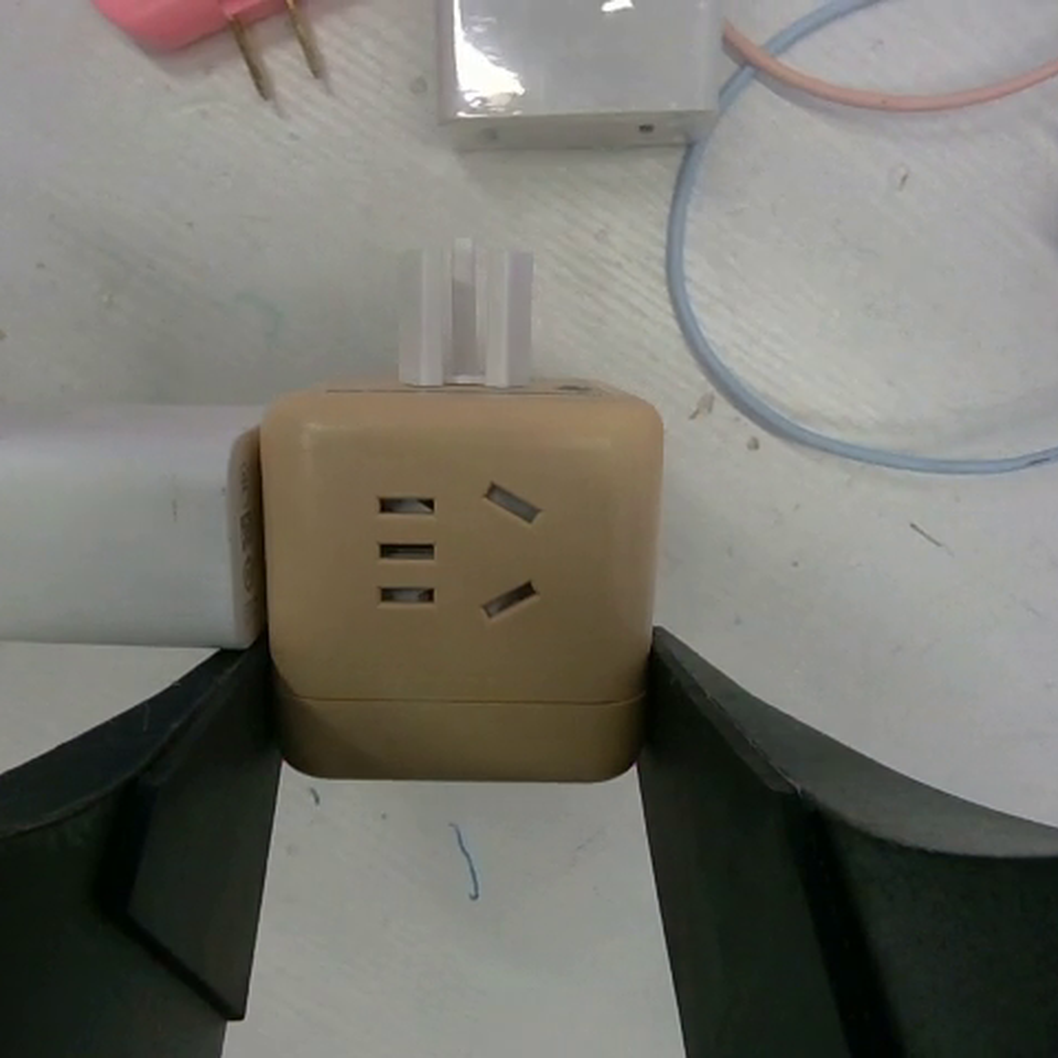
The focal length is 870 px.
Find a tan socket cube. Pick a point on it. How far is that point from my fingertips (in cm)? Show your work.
Where the fingertips would meet: pixel (461, 647), depth ~ 14.9 cm
Tan socket cube: pixel (463, 530), depth ~ 11.9 cm
Ahead = object depth - fingertip depth = 11.9 - 14.9 = -3.0 cm
Right of the fingertips ~ 0.1 cm
Down from the fingertips ~ -2.0 cm
Distance = sqrt(ahead**2 + right**2 + down**2) = sqrt((-3.0)**2 + 0.1**2 + (-2.0)**2) = 3.6 cm
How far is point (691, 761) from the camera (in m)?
0.111
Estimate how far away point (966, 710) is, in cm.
21.8
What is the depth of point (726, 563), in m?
0.213
